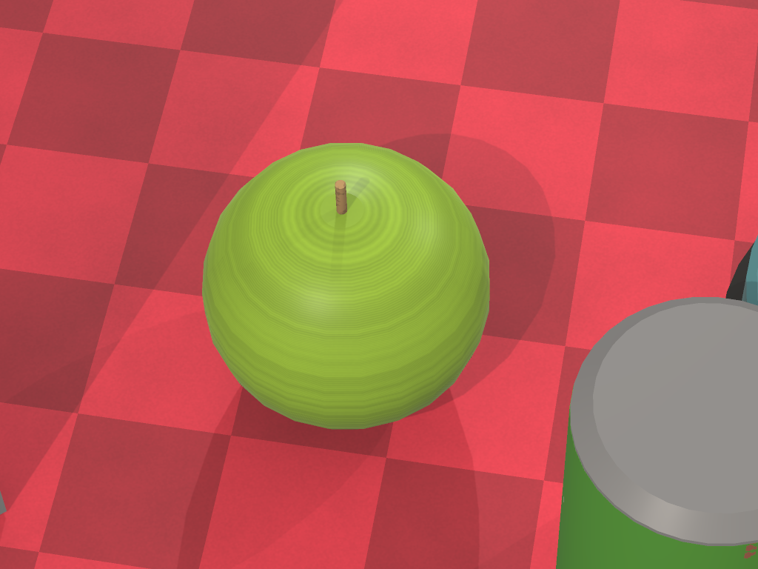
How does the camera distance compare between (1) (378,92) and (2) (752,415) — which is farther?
(1) (378,92)

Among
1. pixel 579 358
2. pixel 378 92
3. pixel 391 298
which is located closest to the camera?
pixel 391 298

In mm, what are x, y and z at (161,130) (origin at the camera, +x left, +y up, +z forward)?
(58, 41, 655)

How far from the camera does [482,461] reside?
59.7 centimetres

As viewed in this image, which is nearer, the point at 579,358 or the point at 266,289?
the point at 266,289

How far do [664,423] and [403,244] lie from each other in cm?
12.6

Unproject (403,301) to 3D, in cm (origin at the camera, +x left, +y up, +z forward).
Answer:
(-0.5, -0.4, 55.6)

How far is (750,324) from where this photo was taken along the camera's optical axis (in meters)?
0.459

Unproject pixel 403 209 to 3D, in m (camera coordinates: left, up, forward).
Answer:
(-0.006, 0.017, 0.563)

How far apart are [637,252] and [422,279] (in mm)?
91

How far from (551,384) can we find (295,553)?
78 millimetres

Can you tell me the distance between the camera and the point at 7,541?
0.588 m

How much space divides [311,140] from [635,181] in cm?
8.7

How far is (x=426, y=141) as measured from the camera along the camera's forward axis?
2.135 feet

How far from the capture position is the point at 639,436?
44.6 centimetres

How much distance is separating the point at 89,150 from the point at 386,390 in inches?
5.20

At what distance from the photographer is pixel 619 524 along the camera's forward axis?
1.467 ft

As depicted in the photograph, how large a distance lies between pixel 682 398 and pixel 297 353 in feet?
0.432

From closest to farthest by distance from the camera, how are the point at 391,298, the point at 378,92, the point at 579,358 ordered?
the point at 391,298, the point at 579,358, the point at 378,92

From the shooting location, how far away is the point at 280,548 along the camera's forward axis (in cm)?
58.5

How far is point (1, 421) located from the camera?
0.606m

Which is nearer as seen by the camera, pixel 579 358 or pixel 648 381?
pixel 648 381

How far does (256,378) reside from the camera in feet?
1.870
